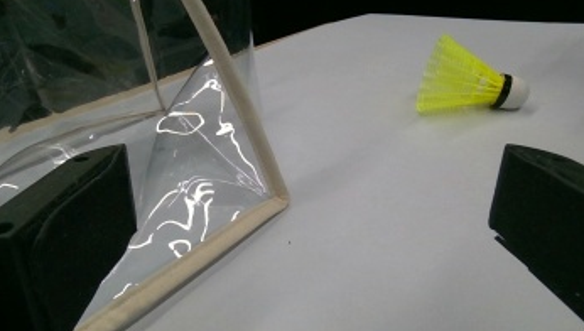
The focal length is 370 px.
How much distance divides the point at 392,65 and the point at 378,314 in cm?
34.9

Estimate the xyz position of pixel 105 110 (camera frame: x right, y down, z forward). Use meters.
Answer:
(-0.192, -0.056, 0.372)

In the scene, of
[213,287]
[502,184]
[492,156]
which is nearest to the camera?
[502,184]

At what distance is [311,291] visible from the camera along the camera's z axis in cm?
17.5

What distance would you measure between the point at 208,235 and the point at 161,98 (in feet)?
0.803

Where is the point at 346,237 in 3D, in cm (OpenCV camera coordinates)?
(3.0, 3.9, 20.2)

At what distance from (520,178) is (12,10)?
370 millimetres

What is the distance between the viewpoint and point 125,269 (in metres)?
0.196

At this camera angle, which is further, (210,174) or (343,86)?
(343,86)

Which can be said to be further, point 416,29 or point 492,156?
point 416,29

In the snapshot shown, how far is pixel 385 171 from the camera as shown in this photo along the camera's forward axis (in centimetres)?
25.3

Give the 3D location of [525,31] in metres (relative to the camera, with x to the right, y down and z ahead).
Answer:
(0.335, -0.193, 0.522)

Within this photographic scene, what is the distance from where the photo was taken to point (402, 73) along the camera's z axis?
413 millimetres

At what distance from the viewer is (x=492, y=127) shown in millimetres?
290

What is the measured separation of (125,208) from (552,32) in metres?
0.605

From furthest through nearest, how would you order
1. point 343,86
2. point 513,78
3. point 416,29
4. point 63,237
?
point 416,29 → point 343,86 → point 513,78 → point 63,237

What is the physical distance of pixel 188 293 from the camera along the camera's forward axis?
0.592 ft

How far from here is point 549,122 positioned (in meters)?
0.289

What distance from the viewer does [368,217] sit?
8.46 inches

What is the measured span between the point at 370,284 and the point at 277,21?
1.242 metres

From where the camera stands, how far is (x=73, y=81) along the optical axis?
342 mm

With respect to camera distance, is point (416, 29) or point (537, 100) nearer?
point (537, 100)

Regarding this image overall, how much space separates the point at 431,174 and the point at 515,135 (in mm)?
86
